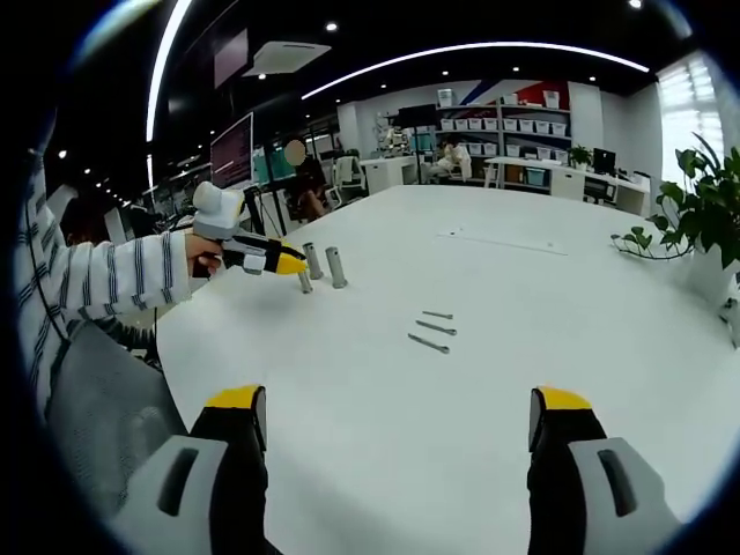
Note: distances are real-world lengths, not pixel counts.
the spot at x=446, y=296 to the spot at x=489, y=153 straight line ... 200.5in
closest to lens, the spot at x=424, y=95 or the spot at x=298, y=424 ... the spot at x=298, y=424
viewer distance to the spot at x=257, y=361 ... 10.5in
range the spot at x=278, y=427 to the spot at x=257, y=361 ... 4.2in
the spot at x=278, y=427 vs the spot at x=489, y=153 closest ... the spot at x=278, y=427
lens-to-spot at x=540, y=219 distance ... 22.3in
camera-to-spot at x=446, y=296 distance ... 13.2in
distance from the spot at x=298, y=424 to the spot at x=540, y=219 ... 27.7in
